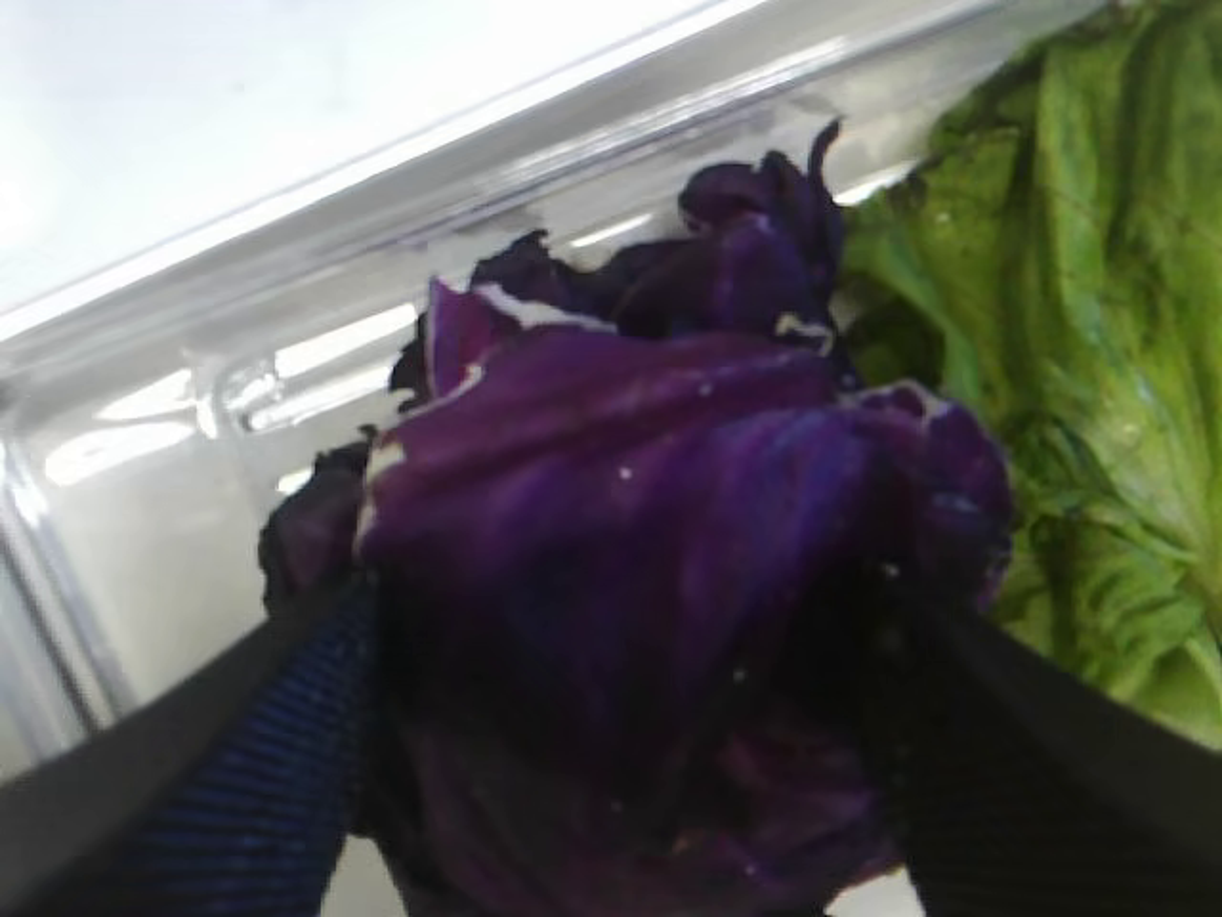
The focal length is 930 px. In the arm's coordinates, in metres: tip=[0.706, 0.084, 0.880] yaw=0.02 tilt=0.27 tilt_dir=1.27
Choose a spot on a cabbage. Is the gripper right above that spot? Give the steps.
Cabbage: at (648, 574)
Going straight down, the gripper lands at: (621, 631)
Offset right in the image ≈ 0.001 m
Offset up in the image ≈ 0.012 m
Image right, in the arm's axes = (cos(yaw), sin(yaw)) = (cos(0.02), sin(0.02)) = (1.000, 0.020)
Image up, in the arm's axes = (-sin(yaw), cos(yaw)) = (-0.020, 1.000)
Move = offset right · image right + offset up · image up = 0.001 · (1.000, 0.020) + 0.012 · (-0.020, 1.000) = (0.001, 0.012) m
Goal = tip + move = (0.706, 0.084) + (0.001, 0.012) = (0.707, 0.096) m
Length of the move = √(0.001² + 0.012²) = 0.012 m
Lined up (within 0.02 m)? 0.012 < 0.02, so yes
